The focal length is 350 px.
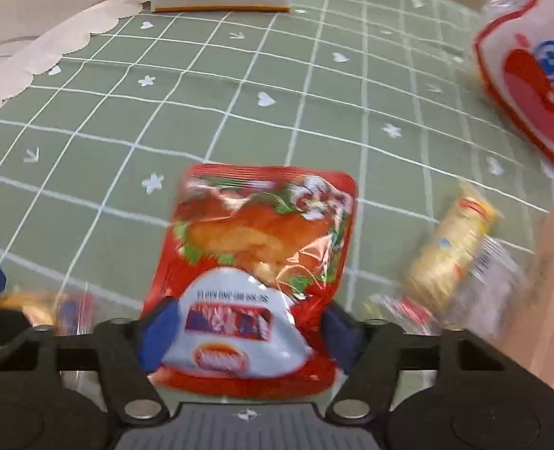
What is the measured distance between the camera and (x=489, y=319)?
181mm

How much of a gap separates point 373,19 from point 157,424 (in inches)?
18.09

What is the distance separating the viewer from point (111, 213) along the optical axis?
7.53 inches

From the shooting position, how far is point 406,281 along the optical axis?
181 millimetres

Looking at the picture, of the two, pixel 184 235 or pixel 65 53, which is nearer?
pixel 184 235

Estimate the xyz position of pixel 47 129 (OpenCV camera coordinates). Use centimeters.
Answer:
(-17.2, -7.3, 22.0)

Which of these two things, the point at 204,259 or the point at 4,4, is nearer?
the point at 204,259

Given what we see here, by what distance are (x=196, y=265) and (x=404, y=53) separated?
0.33 metres

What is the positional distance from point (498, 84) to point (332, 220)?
27.8 centimetres

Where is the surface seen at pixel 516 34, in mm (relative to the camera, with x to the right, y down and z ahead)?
(236, -180, 246)

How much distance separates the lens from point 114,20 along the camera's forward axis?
1.021ft

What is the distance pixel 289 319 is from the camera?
0.13 m

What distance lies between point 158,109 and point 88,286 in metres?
0.14

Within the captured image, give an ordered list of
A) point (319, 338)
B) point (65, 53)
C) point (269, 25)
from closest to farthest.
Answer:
1. point (319, 338)
2. point (65, 53)
3. point (269, 25)

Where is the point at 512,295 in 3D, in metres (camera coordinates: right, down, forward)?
(0.156, 0.046, 0.193)

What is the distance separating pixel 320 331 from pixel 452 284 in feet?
0.30

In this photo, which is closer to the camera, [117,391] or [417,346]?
[117,391]

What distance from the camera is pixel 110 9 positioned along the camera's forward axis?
1.028 ft

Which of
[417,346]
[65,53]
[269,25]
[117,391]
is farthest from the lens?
[269,25]

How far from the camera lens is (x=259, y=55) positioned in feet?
0.97

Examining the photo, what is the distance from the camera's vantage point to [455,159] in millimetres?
258

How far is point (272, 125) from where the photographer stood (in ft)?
0.81

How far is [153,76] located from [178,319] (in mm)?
219
